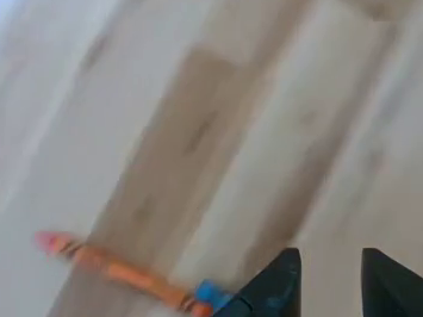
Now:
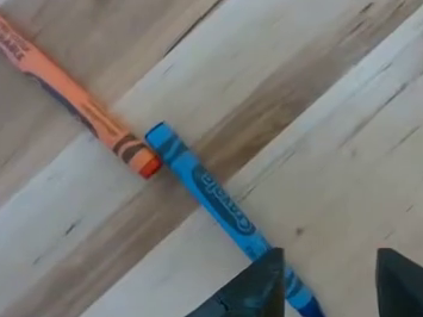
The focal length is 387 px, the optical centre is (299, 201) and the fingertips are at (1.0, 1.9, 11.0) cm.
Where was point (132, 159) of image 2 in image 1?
[191, 312]
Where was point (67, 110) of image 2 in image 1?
[141, 293]
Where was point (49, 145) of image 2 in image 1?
out of view
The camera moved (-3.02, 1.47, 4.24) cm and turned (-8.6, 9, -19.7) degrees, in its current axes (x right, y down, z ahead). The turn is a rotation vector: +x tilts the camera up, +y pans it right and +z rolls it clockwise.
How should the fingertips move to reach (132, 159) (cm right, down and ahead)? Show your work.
In image 1: (191, 312)
Lens distortion: small
Without the rotation = (191, 312) rotated by (8.6, -9, 19.7) degrees = (103, 203)
Disparity in y = 203 − 159 = 44 px
Pixels from centre = 203 − 201 = 2 px
Depth = (focal length × move down − pixels from centre × move ahead) / disparity = (387 × 1.47 − 2 × 4.24) / 44 = (568.89 − 8.48) / 44 = 560.41 / 44 = 12.7 cm
Right of the camera = (x − centre x) × depth / focal length = (132 − 299) × 12.7 / 387 = -5.5 cm
Down from the camera = (y − centre y) × depth / focal length = (159 − 201) × 12.7 / 387 = -1.4 cm
From the fingertips = (right, down, depth) − fingertips = (-5.5, -1.4, 12.7) − (1.0, 1.9, 11.0) = (-6.5, -3.3, 1.7) cm
Between the fingers? no
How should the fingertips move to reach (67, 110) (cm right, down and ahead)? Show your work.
In image 1: (141, 293)
Lens distortion: small
Without the rotation = (141, 293) rotated by (8.6, -9, 19.7) degrees = (54, 166)
Disparity in y = 166 − 110 = 56 px
Pixels from centre = 166 − 201 = -35 px
Depth = (focal length × move down − pixels from centre × move ahead) / disparity = (387 × 1.47 − (-35) × 4.24) / 56 = (568.89 − (-148.4)) / 56 = 717.29 / 56 = 12.8 cm
Right of the camera = (x − centre x) × depth / focal length = (67 − 299) × 12.8 / 387 = -7.7 cm
Down from the camera = (y − centre y) × depth / focal length = (110 − 201) × 12.8 / 387 = -3.0 cm
From the fingertips = (right, down, depth) − fingertips = (-7.7, -3.0, 12.8) − (1.0, 1.9, 11.0) = (-8.7, -4.9, 1.8) cm
Between the fingers? no
